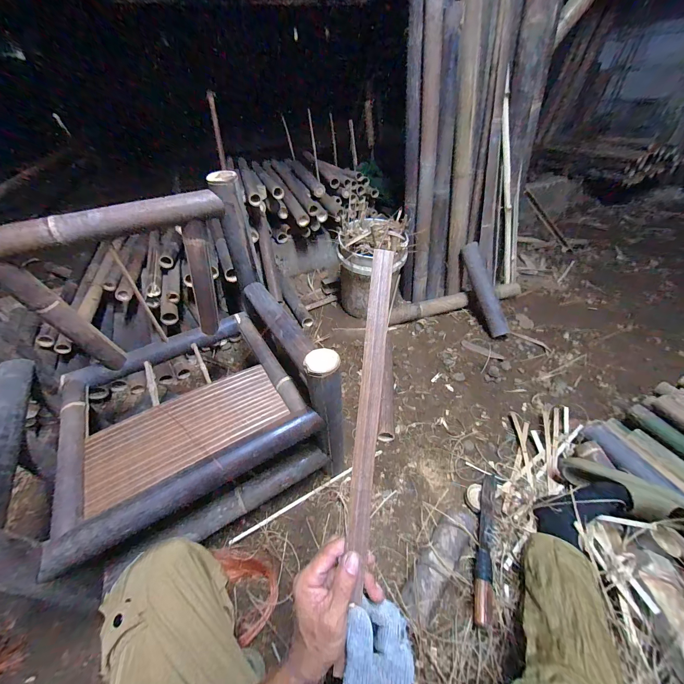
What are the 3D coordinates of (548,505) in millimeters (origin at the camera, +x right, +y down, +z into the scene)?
(515, 408, 732)

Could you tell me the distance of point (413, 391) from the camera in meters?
1.12

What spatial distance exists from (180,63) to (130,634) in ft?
6.14

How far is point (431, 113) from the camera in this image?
107.9 cm

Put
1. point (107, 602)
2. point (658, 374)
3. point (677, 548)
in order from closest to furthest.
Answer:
point (107, 602)
point (677, 548)
point (658, 374)

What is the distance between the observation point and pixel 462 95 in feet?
3.47

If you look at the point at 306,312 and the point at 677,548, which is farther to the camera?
the point at 306,312

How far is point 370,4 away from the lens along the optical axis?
1.56 m

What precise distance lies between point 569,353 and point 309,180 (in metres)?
1.63

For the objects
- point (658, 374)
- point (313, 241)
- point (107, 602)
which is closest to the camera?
point (107, 602)

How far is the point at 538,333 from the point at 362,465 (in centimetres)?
126.0

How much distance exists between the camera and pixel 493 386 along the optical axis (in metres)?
1.10

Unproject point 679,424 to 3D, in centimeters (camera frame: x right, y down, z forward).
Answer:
(95.4, 23.4, 83.0)

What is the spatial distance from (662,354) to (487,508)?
102.0 centimetres

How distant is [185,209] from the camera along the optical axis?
67.7cm

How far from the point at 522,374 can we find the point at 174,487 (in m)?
1.17

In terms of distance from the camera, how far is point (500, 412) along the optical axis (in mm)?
1015

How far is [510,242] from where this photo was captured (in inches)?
57.72

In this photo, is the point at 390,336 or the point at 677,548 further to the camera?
the point at 390,336

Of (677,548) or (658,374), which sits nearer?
(677,548)

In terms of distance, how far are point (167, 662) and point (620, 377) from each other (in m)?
1.45

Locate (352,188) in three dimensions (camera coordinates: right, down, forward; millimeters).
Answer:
(56, -840, 1612)

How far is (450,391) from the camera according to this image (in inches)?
43.79
